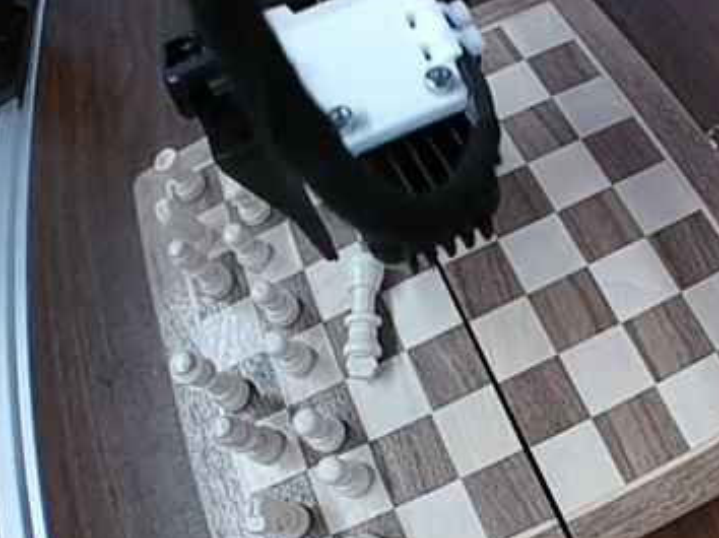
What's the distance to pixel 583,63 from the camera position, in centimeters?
Somewhere near 33.4 centimeters.
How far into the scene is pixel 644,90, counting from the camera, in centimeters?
Maybe 31.7 centimeters.
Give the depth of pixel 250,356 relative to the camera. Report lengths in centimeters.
It's roughly 32.0 centimeters from the lens.
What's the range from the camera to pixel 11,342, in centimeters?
40.8 centimeters, roughly.
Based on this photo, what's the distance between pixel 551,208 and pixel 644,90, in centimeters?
~8.4 centimeters
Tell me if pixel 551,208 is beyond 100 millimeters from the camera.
Yes.
